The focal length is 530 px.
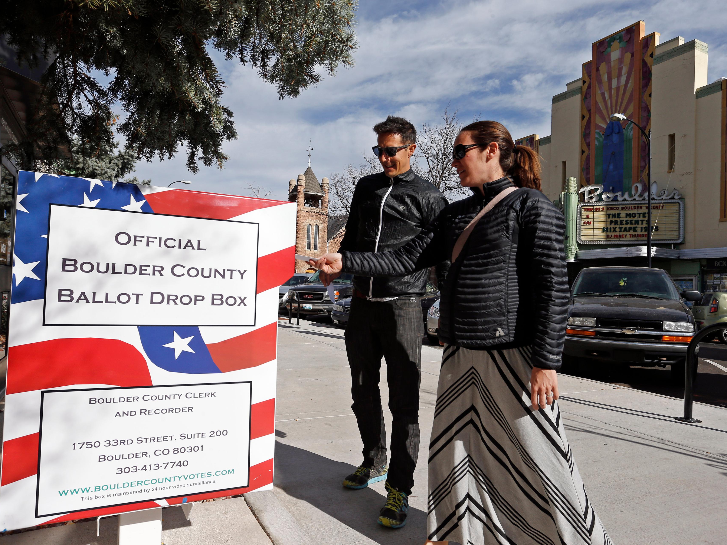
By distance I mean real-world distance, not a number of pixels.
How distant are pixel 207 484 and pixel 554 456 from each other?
4.81ft

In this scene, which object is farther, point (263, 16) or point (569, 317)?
point (569, 317)

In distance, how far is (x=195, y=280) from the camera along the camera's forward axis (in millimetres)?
2282

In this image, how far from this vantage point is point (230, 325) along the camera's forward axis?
2355mm

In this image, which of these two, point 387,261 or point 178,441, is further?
point 387,261

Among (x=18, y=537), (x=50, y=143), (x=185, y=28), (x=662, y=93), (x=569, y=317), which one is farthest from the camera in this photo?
(x=662, y=93)

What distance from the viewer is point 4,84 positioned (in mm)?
4935

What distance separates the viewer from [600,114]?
93.8ft

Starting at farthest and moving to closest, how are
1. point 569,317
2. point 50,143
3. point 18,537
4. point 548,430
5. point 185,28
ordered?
point 569,317 > point 50,143 > point 185,28 > point 18,537 > point 548,430

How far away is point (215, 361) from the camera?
2319 millimetres

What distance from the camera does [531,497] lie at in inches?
83.5

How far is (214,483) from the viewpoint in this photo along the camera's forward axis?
232 cm

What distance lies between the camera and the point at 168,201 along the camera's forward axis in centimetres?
225

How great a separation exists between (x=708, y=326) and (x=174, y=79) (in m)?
4.68

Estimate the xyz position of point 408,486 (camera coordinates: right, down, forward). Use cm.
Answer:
(24, 114, 281)

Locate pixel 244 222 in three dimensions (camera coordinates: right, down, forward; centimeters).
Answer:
(-55, -23, 241)

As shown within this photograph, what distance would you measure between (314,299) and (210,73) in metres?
14.1

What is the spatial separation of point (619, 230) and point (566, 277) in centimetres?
2823

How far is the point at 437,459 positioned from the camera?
2386 millimetres

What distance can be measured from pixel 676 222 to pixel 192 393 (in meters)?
29.1

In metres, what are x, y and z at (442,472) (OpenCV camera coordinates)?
(0.35, 0.88, 2.34)

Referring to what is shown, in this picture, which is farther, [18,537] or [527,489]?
[18,537]

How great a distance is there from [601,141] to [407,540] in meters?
29.8
